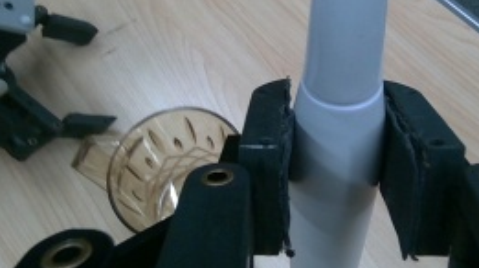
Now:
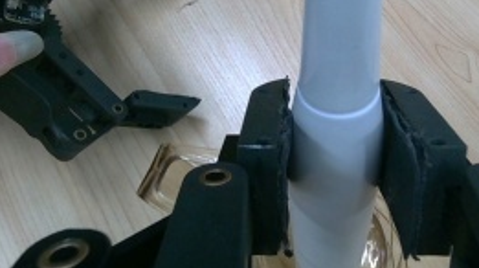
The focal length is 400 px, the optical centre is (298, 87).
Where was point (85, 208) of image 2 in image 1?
[35, 198]
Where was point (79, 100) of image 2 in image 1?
[30, 120]
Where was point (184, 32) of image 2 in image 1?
[105, 72]
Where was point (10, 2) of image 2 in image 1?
out of view
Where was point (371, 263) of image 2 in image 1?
hidden
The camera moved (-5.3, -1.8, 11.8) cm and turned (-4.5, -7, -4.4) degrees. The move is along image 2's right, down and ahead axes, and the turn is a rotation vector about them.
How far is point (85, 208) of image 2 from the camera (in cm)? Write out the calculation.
Same point in image 1: (35, 198)
Lens distortion: small
With the camera's turn undone = (35, 198) rotated by (4.5, 7, 4.4) degrees = (98, 142)
Parallax in y = 142 − 208 = -66 px
Pixels from centre = 142 − 87 = 55 px
Depth = (focal length × move down − pixels from centre × move ahead) ÷ parallax = (400 × (-1.8) − 55 × 11.8) ÷ (-66) = (-720 − 649) ÷ (-66) = -1369 ÷ (-66) = 20.7 cm
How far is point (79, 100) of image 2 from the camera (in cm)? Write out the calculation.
Same point in image 1: (30, 120)
Lens distortion: small
With the camera's turn undone = (30, 120) rotated by (4.5, 7, 4.4) degrees = (96, 70)
Parallax in y = 70 − 100 = -30 px
Pixels from centre = 70 − 87 = -17 px
Depth = (focal length × move down − pixels from centre × move ahead) ÷ parallax = (400 × (-1.8) − (-17) × 11.8) ÷ (-30) = (-720 − (-200.6)) ÷ (-30) = -519.4 ÷ (-30) = 17.3 cm
